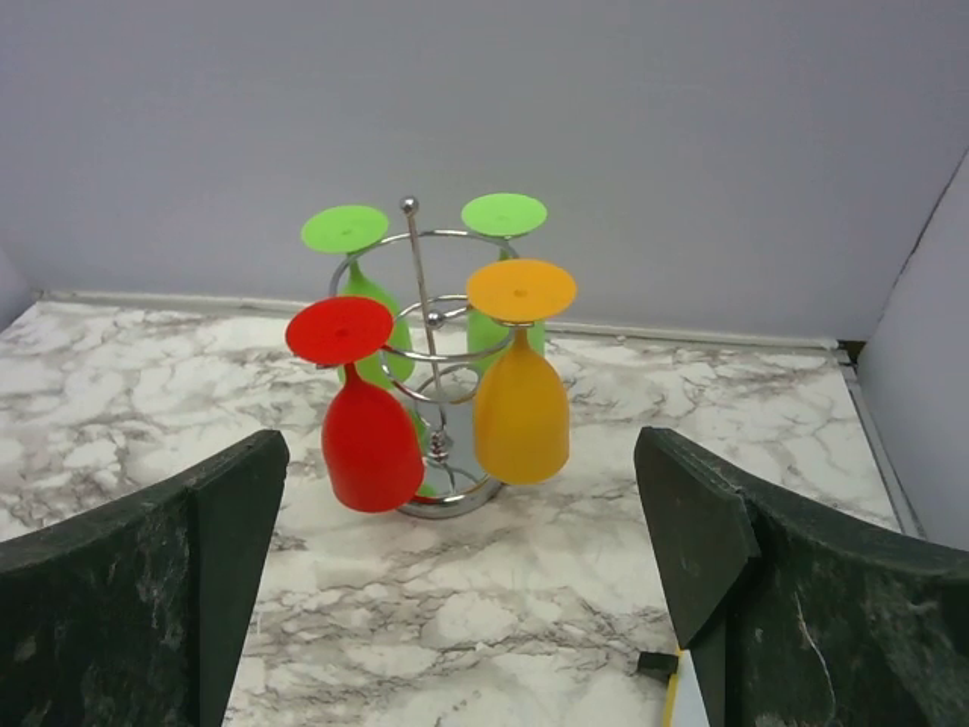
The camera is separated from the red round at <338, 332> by 42 centimeters.
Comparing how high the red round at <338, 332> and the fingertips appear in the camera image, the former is higher.
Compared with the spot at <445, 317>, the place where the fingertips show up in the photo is lower.
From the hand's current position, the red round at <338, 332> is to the left.
